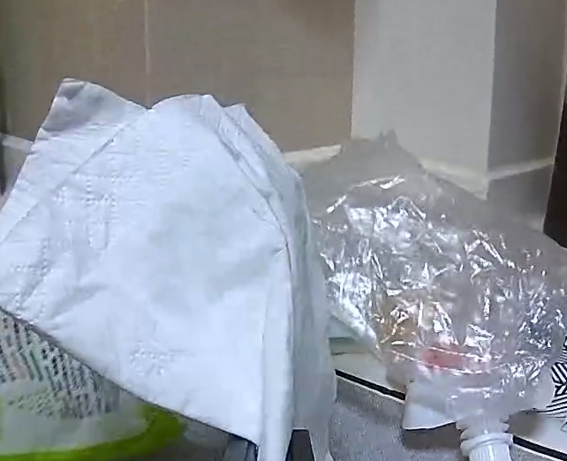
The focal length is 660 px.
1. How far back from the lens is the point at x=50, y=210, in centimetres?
Maybe 14 cm.
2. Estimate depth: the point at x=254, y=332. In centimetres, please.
Around 14 cm.
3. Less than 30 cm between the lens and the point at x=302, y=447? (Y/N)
Y
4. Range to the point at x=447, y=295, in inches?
10 in or so.
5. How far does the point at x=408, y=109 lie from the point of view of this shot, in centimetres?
Somewhere near 58 cm.
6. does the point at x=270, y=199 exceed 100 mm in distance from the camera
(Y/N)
Y
